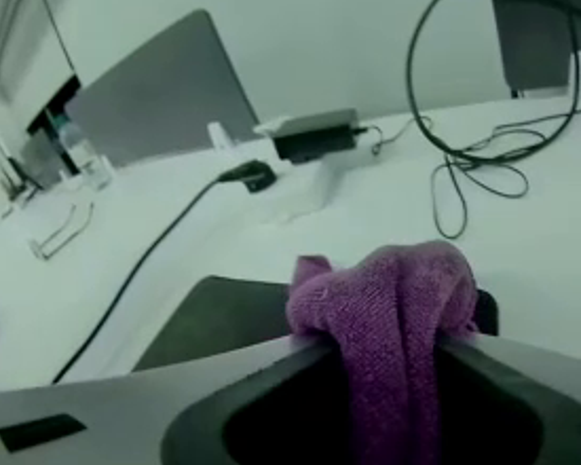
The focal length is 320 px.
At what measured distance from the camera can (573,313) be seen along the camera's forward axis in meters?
0.131

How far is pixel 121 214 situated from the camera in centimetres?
61.9

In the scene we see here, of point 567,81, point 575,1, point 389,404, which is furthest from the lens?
point 567,81

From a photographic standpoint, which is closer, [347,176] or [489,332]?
[489,332]

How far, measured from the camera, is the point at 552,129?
0.797 feet

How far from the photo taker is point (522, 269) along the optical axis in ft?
0.551

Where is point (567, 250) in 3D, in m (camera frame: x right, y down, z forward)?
(0.174, 0.020, 0.156)

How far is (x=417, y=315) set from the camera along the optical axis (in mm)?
96

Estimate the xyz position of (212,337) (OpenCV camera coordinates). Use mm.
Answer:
(-61, 80, 253)

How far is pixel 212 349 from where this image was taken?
24.3 centimetres

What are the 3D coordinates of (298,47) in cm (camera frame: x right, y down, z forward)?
(0.0, -44.6, 70.5)

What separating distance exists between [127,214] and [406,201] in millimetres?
524

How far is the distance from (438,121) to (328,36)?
0.429m

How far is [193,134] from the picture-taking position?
27.26 inches

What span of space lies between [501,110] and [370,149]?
0.181m

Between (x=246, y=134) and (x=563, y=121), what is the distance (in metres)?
0.530

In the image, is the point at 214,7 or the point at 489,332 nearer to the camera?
the point at 489,332

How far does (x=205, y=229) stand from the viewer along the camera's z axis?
0.412 m

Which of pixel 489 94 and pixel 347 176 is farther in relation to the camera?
pixel 489 94

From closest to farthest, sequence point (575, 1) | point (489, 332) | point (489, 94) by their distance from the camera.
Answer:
1. point (489, 332)
2. point (575, 1)
3. point (489, 94)

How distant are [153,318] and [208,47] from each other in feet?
1.431

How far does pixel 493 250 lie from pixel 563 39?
28.2 cm

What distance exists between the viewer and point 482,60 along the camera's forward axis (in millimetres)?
493
